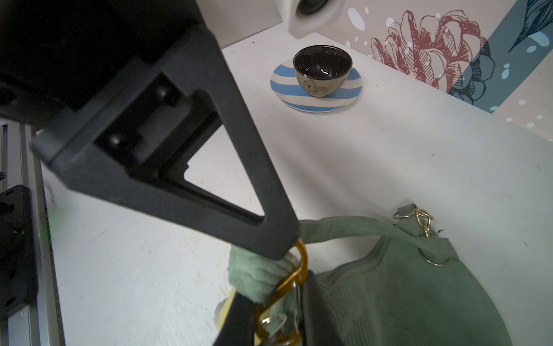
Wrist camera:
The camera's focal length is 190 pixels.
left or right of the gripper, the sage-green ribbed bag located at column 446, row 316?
Right

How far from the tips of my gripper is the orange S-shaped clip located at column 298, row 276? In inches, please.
Approximately 0.6 in

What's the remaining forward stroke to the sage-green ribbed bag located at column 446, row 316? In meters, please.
Approximately 0.053 m

